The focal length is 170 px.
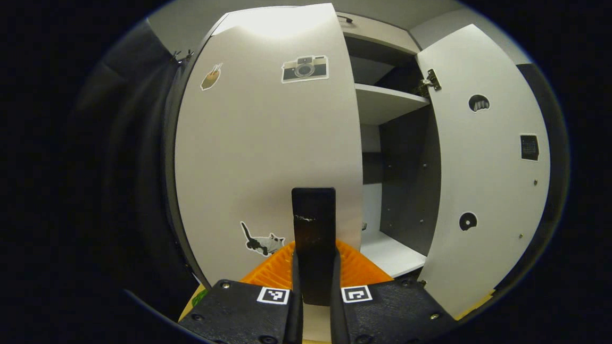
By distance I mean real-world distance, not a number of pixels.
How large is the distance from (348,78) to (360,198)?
0.13 meters

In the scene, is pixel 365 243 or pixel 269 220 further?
pixel 365 243

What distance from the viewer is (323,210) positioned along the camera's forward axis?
0.11 metres

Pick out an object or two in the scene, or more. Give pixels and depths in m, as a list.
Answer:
- cat sticker (261, 241): 0.167 m
- hinge (428, 83): 0.248 m

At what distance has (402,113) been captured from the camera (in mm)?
379

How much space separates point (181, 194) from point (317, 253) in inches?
7.95

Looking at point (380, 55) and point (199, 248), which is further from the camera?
point (380, 55)

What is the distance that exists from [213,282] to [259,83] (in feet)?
1.13

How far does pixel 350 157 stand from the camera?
0.14 m

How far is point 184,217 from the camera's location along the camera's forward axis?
0.634ft

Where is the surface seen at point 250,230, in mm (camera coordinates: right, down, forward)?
(-60, 72, 169)

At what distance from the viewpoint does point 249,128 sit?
6.40 inches

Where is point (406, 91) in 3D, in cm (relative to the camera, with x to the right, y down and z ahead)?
(26.4, -24.2, 34.7)

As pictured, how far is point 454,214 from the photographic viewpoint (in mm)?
229

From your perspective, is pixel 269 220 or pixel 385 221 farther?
pixel 385 221

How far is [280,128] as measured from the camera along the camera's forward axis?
15.4cm

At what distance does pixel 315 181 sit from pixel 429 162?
31.9cm

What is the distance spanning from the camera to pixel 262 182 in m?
0.16
